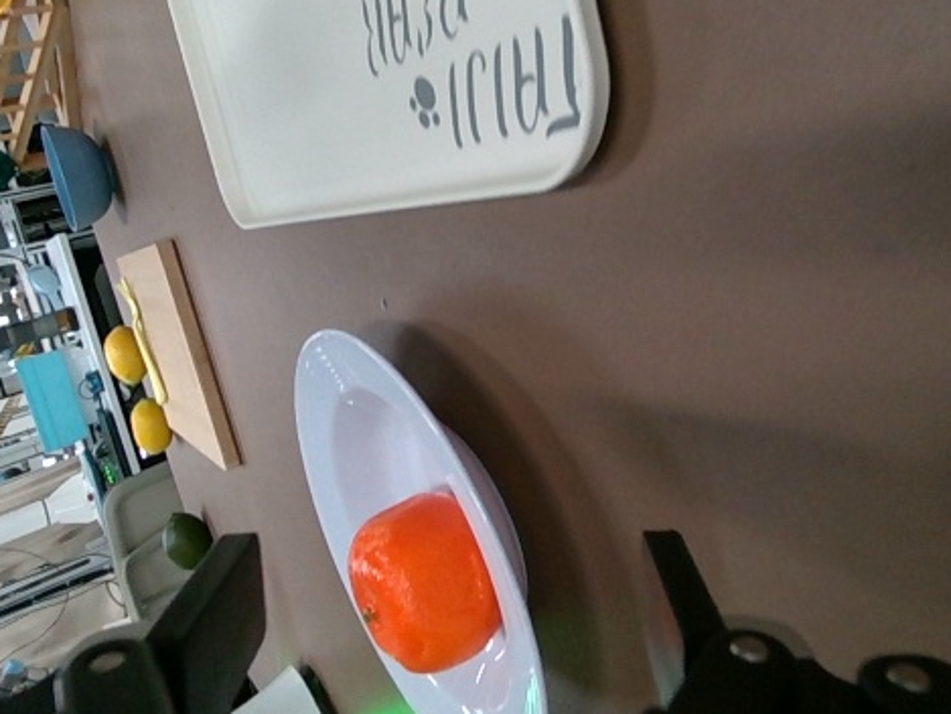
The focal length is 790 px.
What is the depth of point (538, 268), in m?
0.269
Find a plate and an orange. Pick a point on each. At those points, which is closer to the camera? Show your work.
Plate: pixel (374, 449), depth: about 40.9 cm
Orange: pixel (420, 579), depth: about 32.1 cm
Compare the depths: 32.1 < 40.9
Closer: orange
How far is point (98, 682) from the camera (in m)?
0.103
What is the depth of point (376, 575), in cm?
33.1
